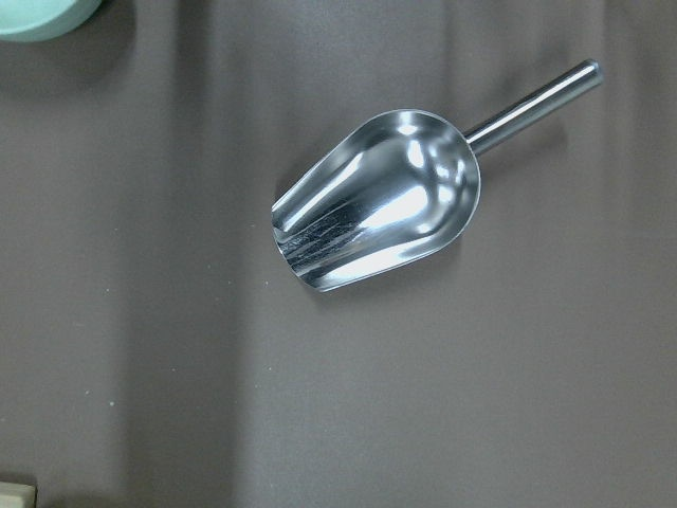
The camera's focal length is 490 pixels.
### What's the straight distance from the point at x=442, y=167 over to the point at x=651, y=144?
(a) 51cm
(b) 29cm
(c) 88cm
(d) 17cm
d

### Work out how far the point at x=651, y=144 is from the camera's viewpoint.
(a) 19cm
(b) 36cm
b

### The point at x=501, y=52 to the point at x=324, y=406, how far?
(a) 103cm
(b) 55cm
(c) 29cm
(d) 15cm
c

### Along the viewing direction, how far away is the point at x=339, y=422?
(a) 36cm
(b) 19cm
a

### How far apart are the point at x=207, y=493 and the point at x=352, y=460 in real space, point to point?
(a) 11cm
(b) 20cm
a

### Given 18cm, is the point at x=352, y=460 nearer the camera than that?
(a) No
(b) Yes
a

